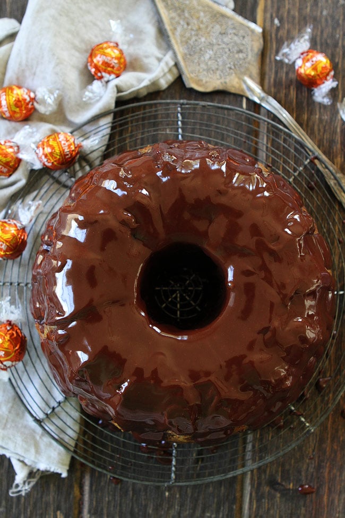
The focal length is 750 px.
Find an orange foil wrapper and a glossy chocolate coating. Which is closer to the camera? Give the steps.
Orange foil wrapper: at (58, 150), depth: about 54.5 cm
Glossy chocolate coating: at (171, 355), depth: about 47.2 cm
Depths: 47.2 < 54.5
Closer: glossy chocolate coating
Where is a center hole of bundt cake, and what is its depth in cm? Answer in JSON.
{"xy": [182, 287], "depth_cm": 55.8}
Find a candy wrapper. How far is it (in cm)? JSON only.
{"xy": [51, 147], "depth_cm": 54.4}
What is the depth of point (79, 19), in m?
0.579
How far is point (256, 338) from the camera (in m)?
0.473
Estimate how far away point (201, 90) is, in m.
0.585
